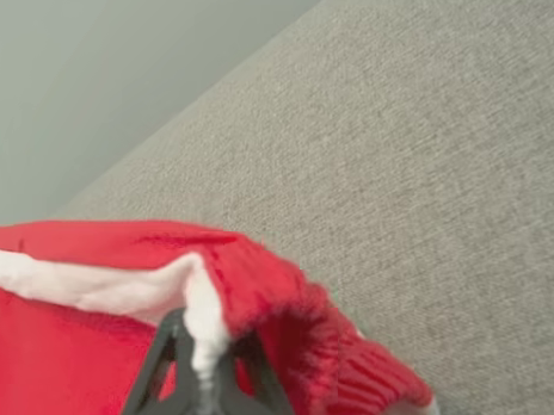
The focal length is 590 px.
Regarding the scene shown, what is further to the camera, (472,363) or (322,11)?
(322,11)

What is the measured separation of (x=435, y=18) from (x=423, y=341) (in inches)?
5.42

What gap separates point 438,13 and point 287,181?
83 millimetres

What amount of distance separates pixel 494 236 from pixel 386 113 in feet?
0.248

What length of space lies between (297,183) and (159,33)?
47.4 centimetres

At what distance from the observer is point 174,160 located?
0.329 m

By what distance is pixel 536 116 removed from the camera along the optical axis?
177 mm

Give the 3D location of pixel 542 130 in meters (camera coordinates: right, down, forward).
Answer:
(0.070, -0.020, 0.172)

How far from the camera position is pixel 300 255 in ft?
0.669

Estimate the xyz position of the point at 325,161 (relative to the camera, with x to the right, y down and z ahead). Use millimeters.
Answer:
(18, -16, 228)

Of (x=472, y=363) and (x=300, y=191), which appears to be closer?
(x=472, y=363)

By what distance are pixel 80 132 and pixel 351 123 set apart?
572 mm

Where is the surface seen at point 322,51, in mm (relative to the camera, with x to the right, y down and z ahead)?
(21, -71, 292)

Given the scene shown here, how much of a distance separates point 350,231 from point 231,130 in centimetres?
12.6

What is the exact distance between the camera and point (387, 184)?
0.649ft

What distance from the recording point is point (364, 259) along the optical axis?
0.184 meters

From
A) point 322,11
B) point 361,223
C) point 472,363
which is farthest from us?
point 322,11

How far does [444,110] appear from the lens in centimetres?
20.2

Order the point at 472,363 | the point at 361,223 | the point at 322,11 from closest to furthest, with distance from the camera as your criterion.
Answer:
the point at 472,363
the point at 361,223
the point at 322,11

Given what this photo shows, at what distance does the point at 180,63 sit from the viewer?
2.212 ft

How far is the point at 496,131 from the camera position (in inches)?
7.21

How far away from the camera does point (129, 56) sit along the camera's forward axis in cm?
66.7
